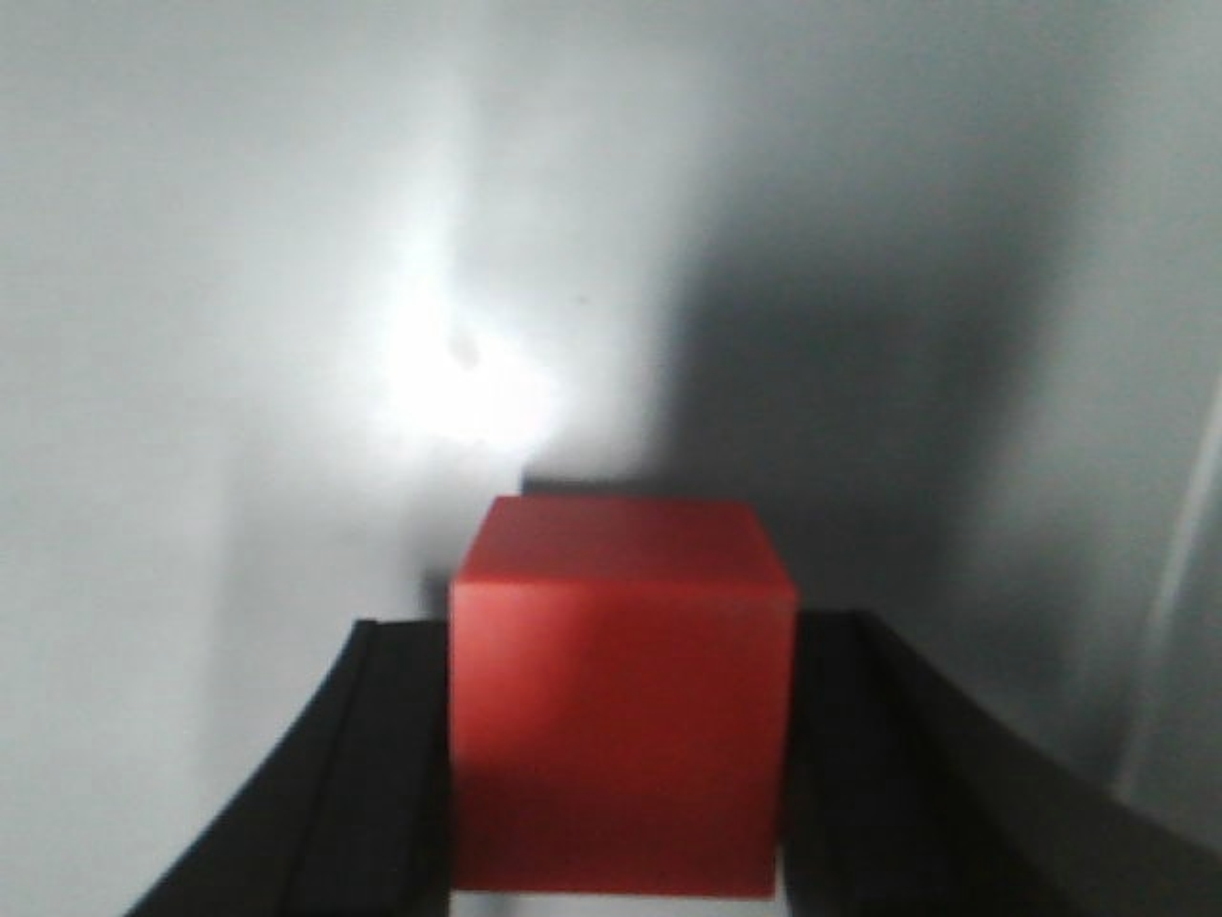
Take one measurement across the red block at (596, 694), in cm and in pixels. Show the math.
Actual size ≈ 3.3 cm
Edge pixels: (450, 691), (786, 700)
Size in pixels = √((786 − 450)² + (700 − 691)²) = 336 px
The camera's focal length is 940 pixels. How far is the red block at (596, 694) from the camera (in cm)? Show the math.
Distance from the camera = focal length × actual size / size in pixels = 940 × 3.3 / 336 = 9.2 cm
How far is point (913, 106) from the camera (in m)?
0.12
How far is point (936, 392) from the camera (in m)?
0.13
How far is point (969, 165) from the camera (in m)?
0.12
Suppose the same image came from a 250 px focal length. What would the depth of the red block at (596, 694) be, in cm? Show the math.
Distance from the camera = focal length × actual size / size in pixels = 250 × 3.3 / 336 = 2.5 cm
